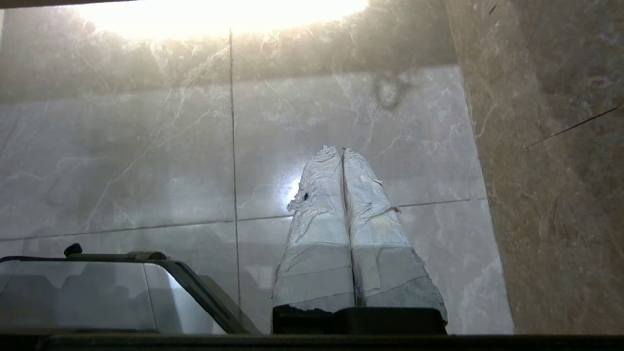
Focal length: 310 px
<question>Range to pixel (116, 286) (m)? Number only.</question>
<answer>0.461</answer>
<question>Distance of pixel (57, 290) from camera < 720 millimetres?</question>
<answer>Yep</answer>
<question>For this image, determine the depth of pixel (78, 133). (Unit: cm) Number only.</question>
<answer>74.6</answer>
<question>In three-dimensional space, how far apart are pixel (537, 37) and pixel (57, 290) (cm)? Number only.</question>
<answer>86.6</answer>
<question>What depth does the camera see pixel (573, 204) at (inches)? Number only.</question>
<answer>19.4</answer>
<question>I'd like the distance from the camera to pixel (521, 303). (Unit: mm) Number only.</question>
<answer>628</answer>
